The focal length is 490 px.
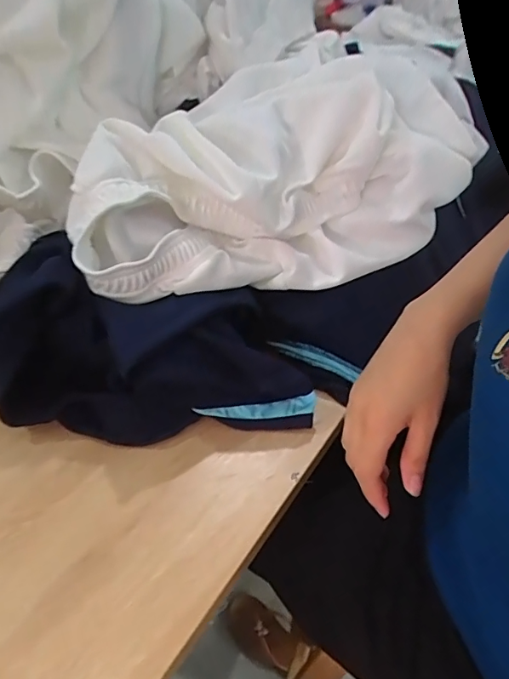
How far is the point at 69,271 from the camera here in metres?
0.434

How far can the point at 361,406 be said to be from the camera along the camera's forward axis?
1.188 ft

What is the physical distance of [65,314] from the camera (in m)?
0.440

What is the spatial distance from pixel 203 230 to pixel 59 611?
0.347 meters

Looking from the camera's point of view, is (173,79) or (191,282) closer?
(191,282)

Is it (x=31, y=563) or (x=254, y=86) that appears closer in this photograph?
(x=31, y=563)

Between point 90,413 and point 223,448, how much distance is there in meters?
0.123

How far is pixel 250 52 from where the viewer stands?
563mm

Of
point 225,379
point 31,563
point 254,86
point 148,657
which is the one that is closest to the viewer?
point 148,657

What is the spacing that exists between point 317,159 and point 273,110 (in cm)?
7.1

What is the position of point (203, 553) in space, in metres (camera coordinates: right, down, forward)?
(-0.040, 0.166, 0.383)

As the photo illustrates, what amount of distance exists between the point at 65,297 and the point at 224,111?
25.4 cm

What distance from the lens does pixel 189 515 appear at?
1.322 ft

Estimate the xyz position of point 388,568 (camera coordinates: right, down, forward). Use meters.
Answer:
(0.112, 0.191, 0.410)

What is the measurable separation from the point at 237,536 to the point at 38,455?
19.3 cm

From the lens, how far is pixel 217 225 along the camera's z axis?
502mm

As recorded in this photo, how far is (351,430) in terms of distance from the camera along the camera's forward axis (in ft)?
1.240

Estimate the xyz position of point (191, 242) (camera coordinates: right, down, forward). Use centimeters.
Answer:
(-6.1, -9.4, 47.7)

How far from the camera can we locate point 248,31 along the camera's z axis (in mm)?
561

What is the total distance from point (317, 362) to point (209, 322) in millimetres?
126

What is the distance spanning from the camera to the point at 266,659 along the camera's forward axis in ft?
3.279

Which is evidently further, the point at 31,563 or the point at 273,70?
the point at 273,70

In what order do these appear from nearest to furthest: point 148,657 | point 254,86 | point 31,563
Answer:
1. point 148,657
2. point 31,563
3. point 254,86
